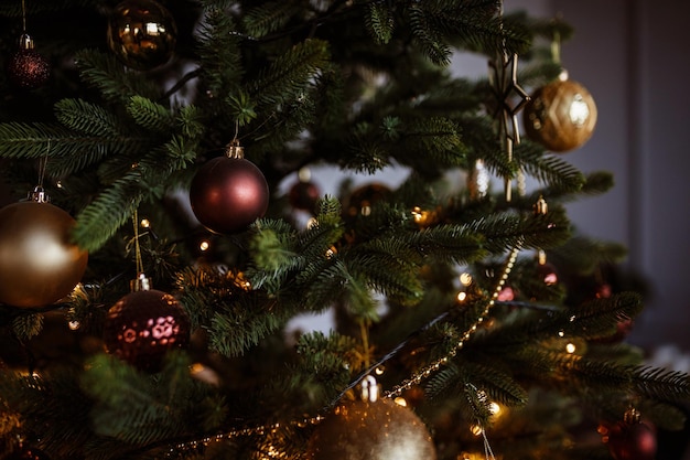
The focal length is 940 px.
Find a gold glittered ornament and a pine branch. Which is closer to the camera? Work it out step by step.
Gold glittered ornament: pixel (560, 115), depth ≈ 103.2 cm
Pine branch: pixel (129, 193), depth ≈ 74.3 cm
Compare the depths: 74.3 < 103.2
Answer: pine branch
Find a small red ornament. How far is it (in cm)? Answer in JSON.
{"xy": [146, 327], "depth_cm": 70.5}
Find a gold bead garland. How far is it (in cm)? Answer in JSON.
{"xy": [464, 337], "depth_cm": 84.6}
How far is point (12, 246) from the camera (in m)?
0.731
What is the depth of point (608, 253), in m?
1.081
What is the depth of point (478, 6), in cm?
79.9
